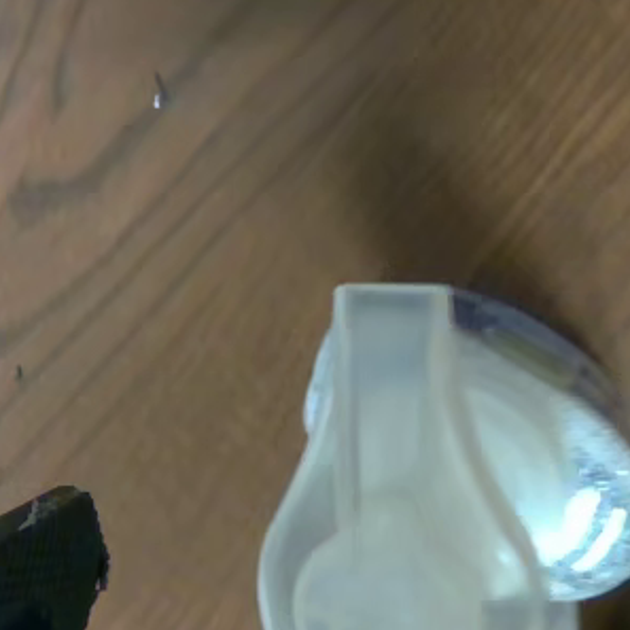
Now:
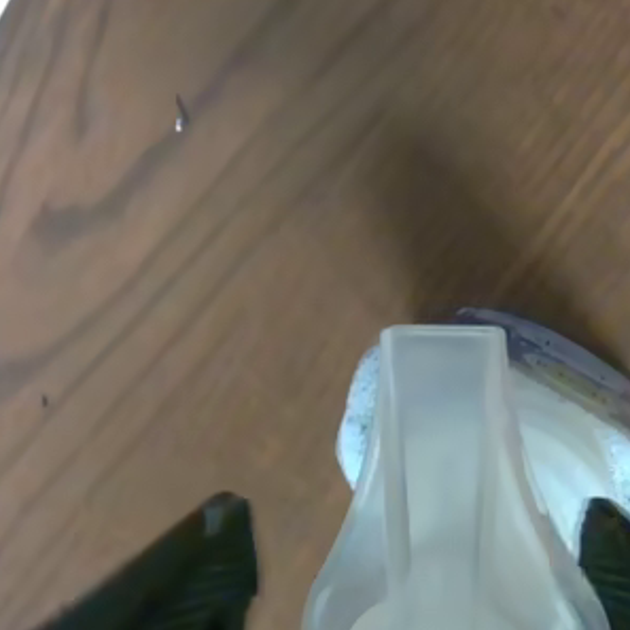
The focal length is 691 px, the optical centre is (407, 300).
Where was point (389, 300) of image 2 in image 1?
[359, 277]
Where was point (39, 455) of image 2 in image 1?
[14, 425]
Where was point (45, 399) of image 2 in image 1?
[20, 370]
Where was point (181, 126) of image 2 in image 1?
[159, 102]
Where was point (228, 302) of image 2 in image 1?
[203, 277]
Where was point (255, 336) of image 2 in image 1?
[230, 310]
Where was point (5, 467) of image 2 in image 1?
out of view
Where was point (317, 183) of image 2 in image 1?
[293, 161]
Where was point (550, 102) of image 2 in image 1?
[522, 87]
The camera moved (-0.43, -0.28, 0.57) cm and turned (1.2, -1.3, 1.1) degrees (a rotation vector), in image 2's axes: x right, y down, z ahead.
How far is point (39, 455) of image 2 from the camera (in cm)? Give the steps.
Same point in image 1: (14, 425)
Lens distortion: small
Without the rotation = (14, 425) rotated by (-1.2, 1.3, -1.1) degrees = (36, 446)
Parallax in y = 446 − 455 = -9 px, too small to triangulate
Depth ≈ 28.5 cm
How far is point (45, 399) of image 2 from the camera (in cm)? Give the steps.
Same point in image 1: (20, 370)
Lens distortion: small
Without the rotation = (20, 370) rotated by (-1.2, 1.3, -1.1) degrees = (41, 391)
Parallax in y = 391 − 399 = -8 px, too small to triangulate
Depth ≈ 28.3 cm
